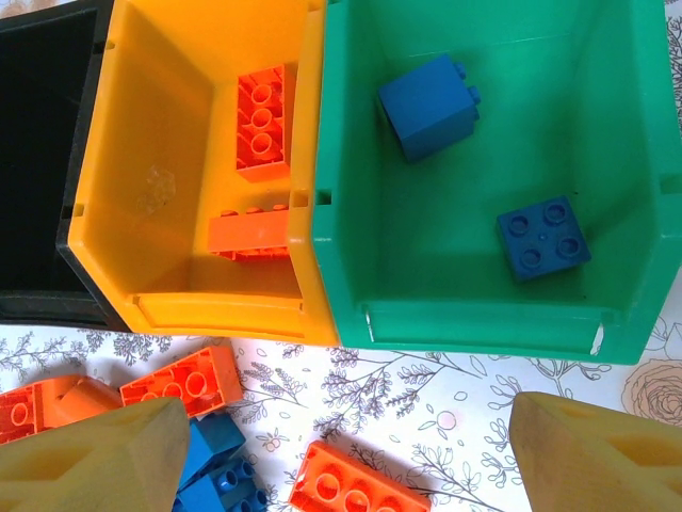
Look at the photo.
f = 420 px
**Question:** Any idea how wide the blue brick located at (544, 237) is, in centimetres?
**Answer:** 3.2 centimeters

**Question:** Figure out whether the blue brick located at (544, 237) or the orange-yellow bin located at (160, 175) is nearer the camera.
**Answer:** The blue brick

